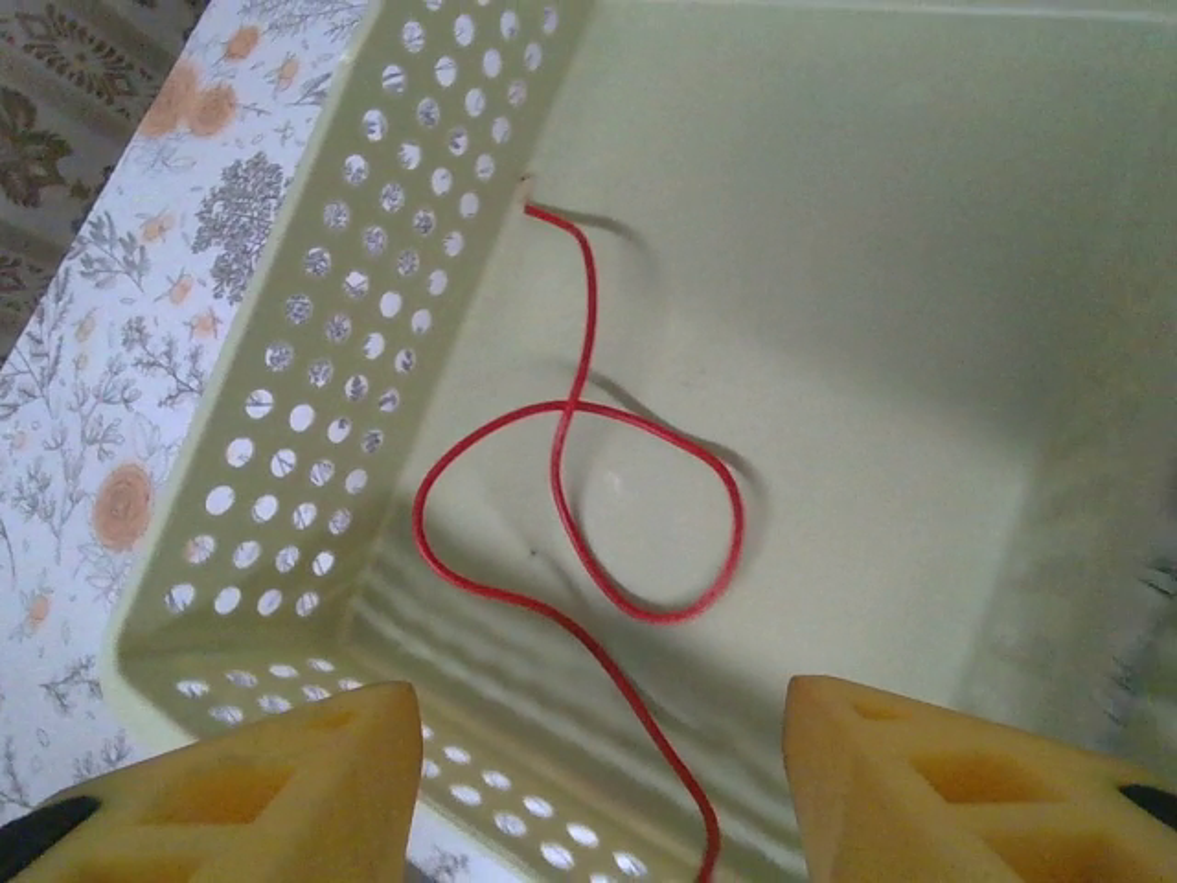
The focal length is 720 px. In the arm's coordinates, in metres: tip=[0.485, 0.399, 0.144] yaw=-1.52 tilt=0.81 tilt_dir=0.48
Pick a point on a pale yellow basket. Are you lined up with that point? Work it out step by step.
Pale yellow basket: pixel (879, 229)
Where the gripper would land if it went straight down: (770, 676)
Offset right in the image ~ 0.044 m
Offset up in the image ~ 0.127 m
Image right, in the arm's axes = (cos(yaw), sin(yaw)) = (cos(-1.52), sin(-1.52)) = (0.051, -0.999)
Image up, in the arm's axes = (-sin(yaw), cos(yaw)) = (0.999, 0.051)
Move = offset right * image right + offset up * image up = 0.044 * (0.051, -0.999) + 0.127 * (0.999, 0.051) = (0.129, -0.037) m
Target = tip + move = (0.485, 0.399) + (0.129, -0.037) = (0.614, 0.362) m
Length of the move = sqrt(0.129**2 + (-0.037)**2) = 0.134 m
Lined up (within 0.02 m)? 0.134 >= 0.02, so no
